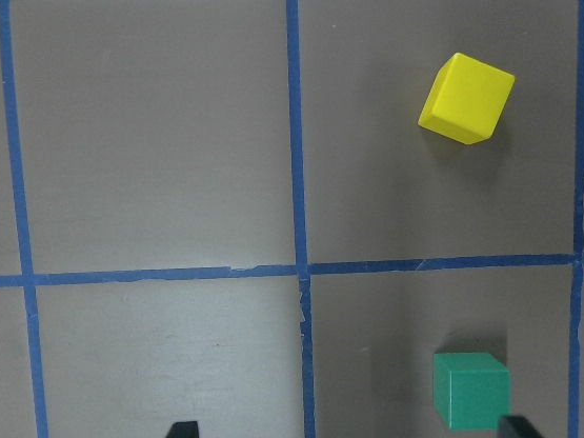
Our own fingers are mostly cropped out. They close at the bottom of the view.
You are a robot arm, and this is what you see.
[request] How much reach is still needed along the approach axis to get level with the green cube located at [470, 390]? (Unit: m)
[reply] 0.222 m
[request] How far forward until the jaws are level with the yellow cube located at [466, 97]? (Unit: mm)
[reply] 218 mm
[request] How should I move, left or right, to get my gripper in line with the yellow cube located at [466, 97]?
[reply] right
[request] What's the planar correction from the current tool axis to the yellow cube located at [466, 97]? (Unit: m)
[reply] 0.106 m right; 0.152 m up
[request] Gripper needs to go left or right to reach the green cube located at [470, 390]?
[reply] right
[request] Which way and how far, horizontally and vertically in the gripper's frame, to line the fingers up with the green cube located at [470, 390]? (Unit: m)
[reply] 0.118 m right; 0.075 m down
